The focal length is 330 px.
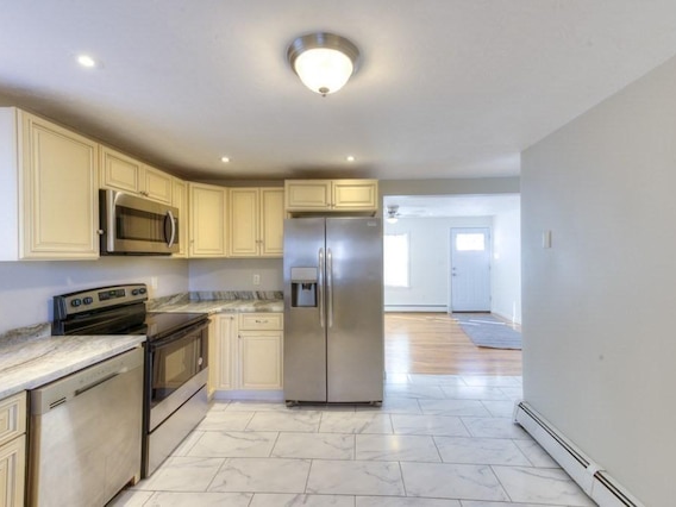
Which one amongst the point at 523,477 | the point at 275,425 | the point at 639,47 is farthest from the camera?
the point at 275,425

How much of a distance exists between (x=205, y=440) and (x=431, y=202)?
188 inches

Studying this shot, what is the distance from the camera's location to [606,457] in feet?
6.03

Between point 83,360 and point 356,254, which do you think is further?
point 356,254

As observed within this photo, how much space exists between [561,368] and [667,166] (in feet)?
4.71

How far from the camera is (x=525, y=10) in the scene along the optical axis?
1149mm

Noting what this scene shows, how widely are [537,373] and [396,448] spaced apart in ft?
4.14

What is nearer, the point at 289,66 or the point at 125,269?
the point at 289,66

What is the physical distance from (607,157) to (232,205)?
122 inches

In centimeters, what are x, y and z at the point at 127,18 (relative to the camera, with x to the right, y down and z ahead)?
(-76, -85, 119)

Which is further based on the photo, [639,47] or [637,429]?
[637,429]

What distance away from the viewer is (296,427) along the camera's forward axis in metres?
2.70

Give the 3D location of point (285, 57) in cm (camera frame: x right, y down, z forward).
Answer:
(-23, -85, 143)

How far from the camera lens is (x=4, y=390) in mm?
1256

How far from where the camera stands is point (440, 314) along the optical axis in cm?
759

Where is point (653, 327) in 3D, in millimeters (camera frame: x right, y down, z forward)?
(1508, 355, 1552)

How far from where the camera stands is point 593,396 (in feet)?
6.40

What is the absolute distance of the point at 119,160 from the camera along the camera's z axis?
232cm

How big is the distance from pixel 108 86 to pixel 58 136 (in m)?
0.47

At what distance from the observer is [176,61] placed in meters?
1.46

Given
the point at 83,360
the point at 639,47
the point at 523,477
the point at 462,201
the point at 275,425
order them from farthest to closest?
the point at 462,201
the point at 275,425
the point at 523,477
the point at 83,360
the point at 639,47

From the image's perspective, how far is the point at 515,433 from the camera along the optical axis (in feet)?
8.42

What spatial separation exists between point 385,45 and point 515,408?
2893 mm
